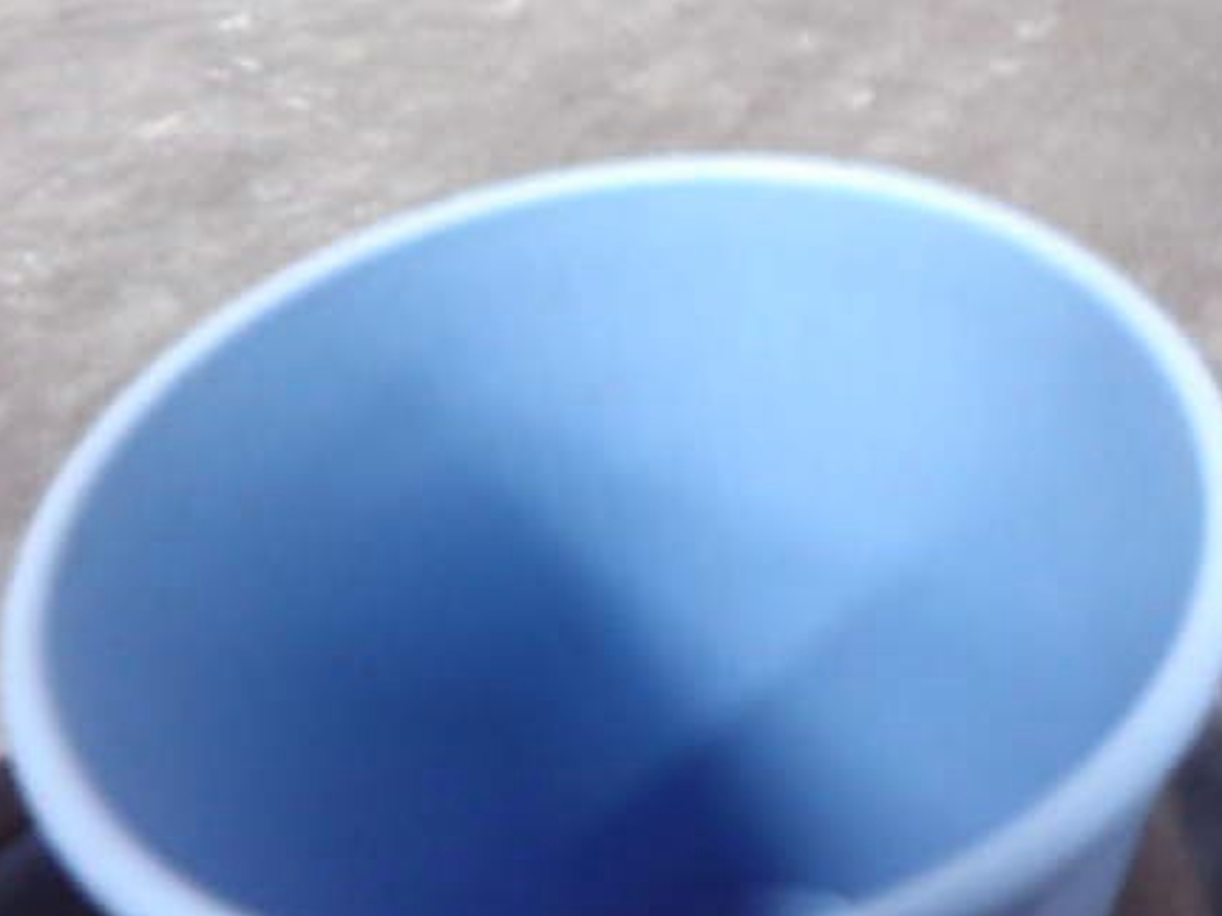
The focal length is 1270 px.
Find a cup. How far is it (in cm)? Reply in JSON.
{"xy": [639, 599], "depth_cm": 14.0}
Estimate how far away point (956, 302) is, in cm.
11.1
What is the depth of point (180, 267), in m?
0.334
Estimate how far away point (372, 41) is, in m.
0.440
